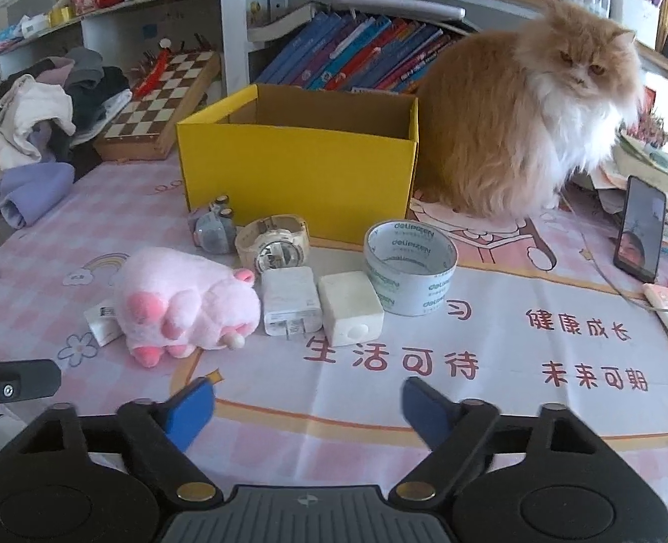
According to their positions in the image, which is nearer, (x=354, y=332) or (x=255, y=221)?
(x=354, y=332)

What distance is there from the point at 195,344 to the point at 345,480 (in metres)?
0.140

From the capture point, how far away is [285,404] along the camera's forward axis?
0.786 feet

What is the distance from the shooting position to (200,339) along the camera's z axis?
0.246 meters

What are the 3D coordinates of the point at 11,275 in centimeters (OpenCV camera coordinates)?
(-38.1, -0.2, 32.2)

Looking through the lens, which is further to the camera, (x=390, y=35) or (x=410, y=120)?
(x=390, y=35)

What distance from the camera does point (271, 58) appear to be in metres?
0.701

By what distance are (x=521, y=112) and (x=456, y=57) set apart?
0.116 m

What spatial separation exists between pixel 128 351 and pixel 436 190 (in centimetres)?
40.8

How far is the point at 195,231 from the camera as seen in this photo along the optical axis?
1.137 ft

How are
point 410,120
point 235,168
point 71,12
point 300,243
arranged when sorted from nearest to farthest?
point 300,243 → point 235,168 → point 410,120 → point 71,12

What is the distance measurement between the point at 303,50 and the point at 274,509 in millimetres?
761

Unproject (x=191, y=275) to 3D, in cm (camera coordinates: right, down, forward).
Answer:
(-9.5, 0.2, 23.9)

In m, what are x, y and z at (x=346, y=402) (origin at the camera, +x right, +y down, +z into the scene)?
(0.009, 0.088, 0.244)

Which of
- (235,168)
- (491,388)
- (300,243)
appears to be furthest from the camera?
(235,168)

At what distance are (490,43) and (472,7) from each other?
320mm

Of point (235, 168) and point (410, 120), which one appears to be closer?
point (235, 168)

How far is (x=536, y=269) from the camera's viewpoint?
0.377 meters

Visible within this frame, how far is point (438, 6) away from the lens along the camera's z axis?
47.5 cm

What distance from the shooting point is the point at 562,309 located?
12.98 inches

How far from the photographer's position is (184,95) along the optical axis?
1.866ft

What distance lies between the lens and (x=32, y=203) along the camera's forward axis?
394mm

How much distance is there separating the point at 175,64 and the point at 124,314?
629 mm
